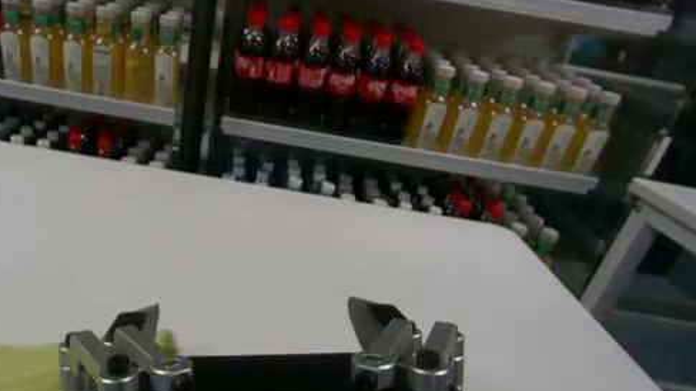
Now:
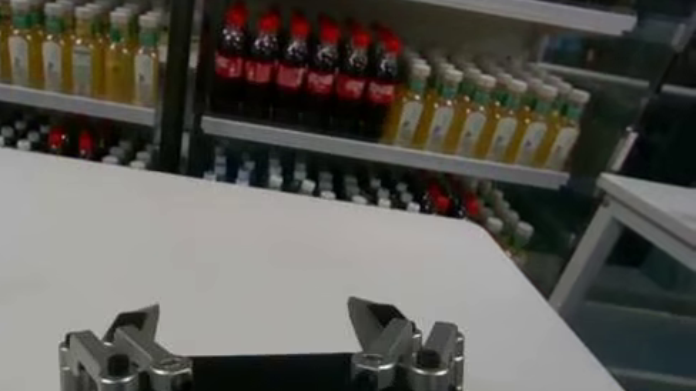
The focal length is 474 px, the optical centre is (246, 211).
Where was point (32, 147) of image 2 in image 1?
[51, 146]
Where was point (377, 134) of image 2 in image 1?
[399, 136]
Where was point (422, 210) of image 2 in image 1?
[444, 213]
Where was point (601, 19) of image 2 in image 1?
[634, 19]
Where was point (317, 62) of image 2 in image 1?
[339, 62]
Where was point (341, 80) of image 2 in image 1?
[363, 81]
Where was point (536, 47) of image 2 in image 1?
[564, 48]
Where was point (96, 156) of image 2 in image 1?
[115, 155]
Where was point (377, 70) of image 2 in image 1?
[400, 71]
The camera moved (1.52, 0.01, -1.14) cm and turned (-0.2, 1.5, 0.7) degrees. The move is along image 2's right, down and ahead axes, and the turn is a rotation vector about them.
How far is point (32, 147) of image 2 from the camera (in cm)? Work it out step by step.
In image 1: (51, 146)
Lens distortion: small
Corrected for the turn = (51, 146) rotated by (0.2, -1.5, -0.7) degrees = (35, 146)
Disparity in x = 35 − 32 = 3 px, too small to triangulate
Depth ≈ 119.3 cm
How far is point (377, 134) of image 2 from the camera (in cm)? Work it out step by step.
In image 1: (399, 136)
Lens distortion: small
Corrected for the turn = (399, 136) rotated by (0.2, -1.5, -0.7) degrees = (385, 133)
Disparity in x = 385 − 377 = 8 px, too small to triangulate
Depth ≈ 113.5 cm
